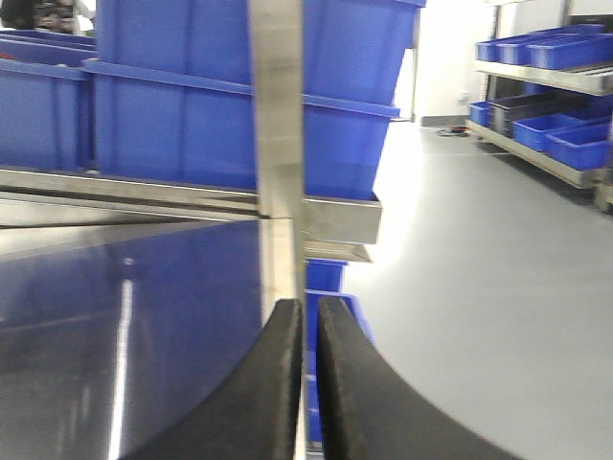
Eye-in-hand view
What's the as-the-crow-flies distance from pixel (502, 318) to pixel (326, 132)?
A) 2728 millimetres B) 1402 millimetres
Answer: B
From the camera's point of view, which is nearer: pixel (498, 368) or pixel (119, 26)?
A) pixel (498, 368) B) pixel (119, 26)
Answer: B
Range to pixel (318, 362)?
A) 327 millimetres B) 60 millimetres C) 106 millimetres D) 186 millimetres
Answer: C
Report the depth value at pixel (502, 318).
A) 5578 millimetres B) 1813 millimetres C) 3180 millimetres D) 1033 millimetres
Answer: B
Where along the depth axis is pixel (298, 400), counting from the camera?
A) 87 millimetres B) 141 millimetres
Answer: A
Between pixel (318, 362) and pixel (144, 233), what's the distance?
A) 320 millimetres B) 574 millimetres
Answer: B
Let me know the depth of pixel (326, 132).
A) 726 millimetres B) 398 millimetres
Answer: A
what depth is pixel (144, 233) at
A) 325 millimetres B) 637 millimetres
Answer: B
